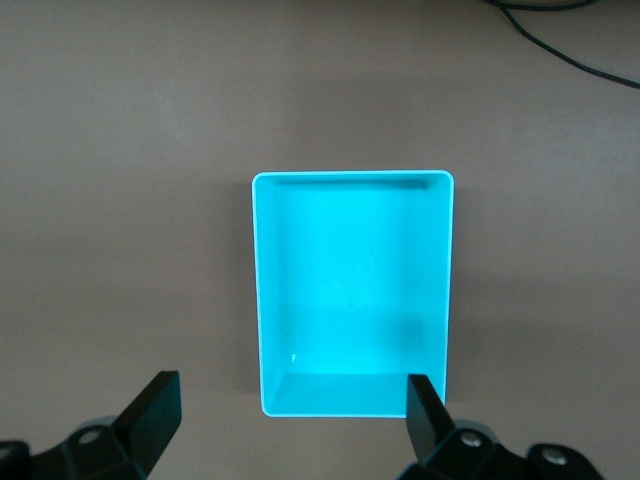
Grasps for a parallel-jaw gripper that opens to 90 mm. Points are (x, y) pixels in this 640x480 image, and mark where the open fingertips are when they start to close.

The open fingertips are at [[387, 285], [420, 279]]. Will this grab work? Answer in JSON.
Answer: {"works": false, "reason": "misses"}

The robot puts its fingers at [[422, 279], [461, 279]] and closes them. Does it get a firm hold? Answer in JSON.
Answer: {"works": true}

